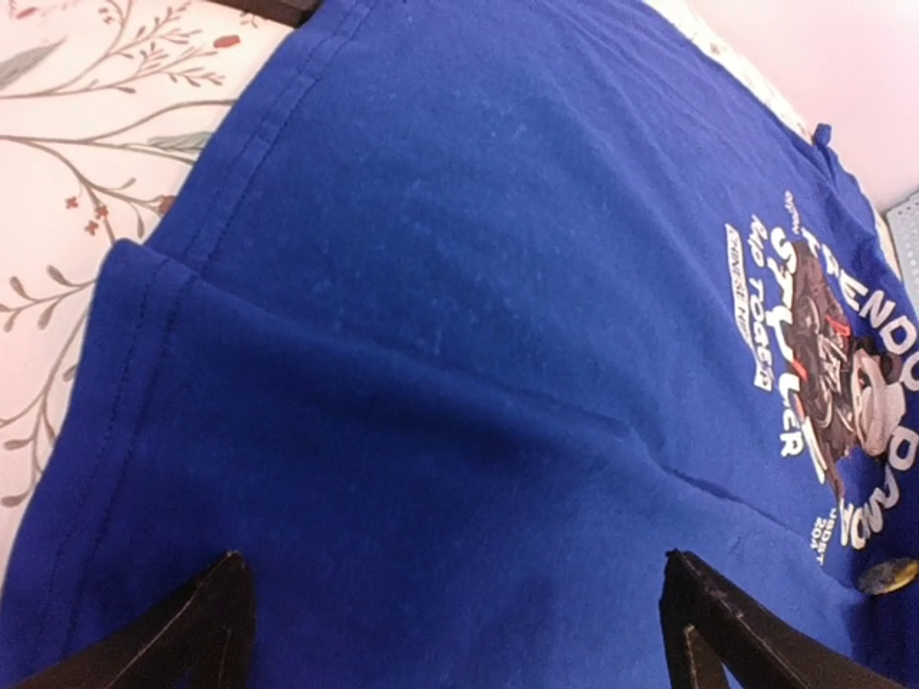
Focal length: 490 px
In this camera frame, the fingers aim at the T-shirt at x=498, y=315 once they move up.
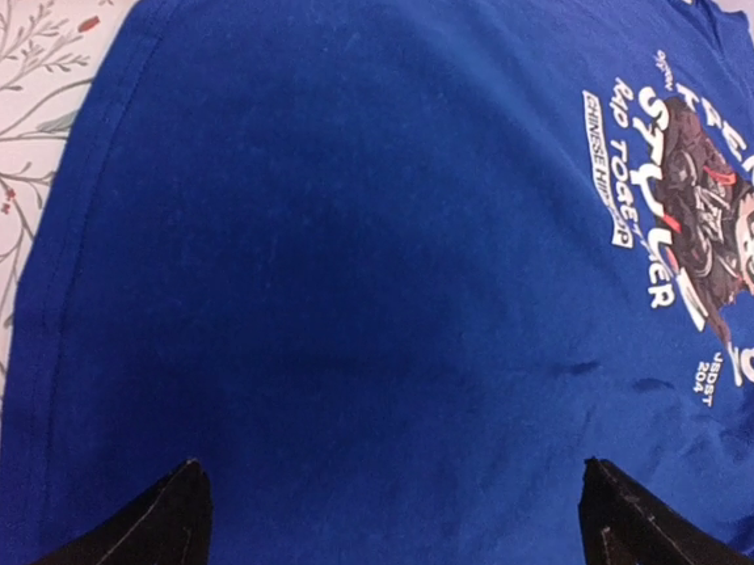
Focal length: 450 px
In this camera frame, the fingers aim at the T-shirt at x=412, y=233 once they move up.
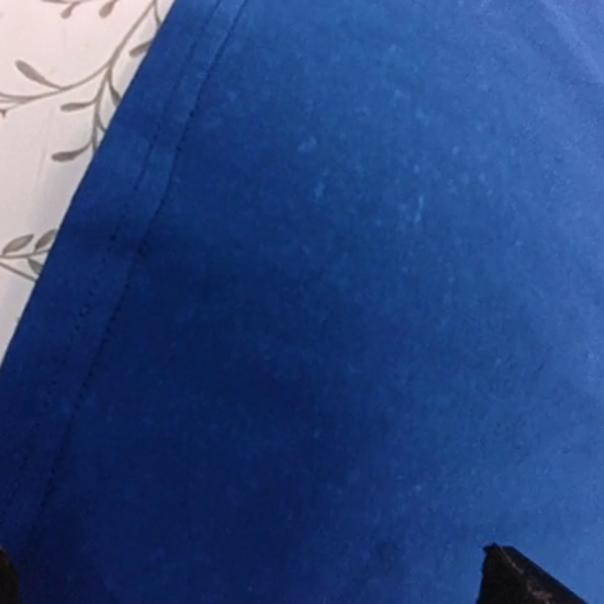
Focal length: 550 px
In this camera frame, the fingers aim at the T-shirt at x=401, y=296 once they move up.
